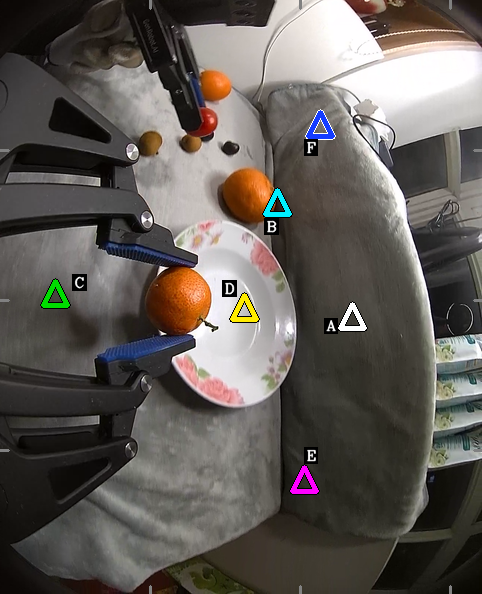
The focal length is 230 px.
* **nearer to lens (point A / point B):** Point A.
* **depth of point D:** 10.0 in.
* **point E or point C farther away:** Point E.
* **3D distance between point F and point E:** 22.1 in.
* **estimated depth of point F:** 12.4 in.
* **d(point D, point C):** 7.5 in.
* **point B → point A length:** 8.9 in.
